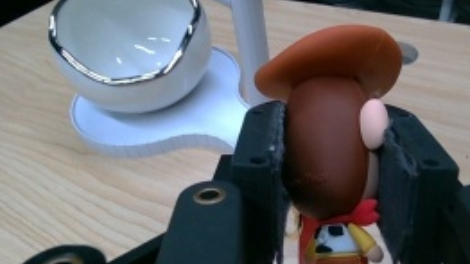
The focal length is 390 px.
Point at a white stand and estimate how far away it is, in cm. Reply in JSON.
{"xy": [200, 123], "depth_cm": 34.4}
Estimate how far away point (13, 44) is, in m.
0.523
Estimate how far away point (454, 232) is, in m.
0.070
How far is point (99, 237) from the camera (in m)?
0.279
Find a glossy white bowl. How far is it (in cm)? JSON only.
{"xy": [128, 29], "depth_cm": 38.3}
